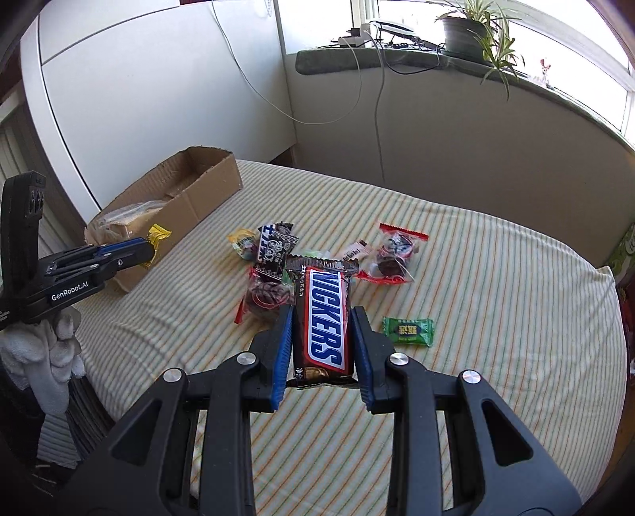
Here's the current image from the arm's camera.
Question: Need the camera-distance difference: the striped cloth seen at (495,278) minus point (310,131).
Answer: -504mm

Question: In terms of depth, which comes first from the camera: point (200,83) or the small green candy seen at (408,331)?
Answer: the small green candy seen at (408,331)

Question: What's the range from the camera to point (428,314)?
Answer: 203mm

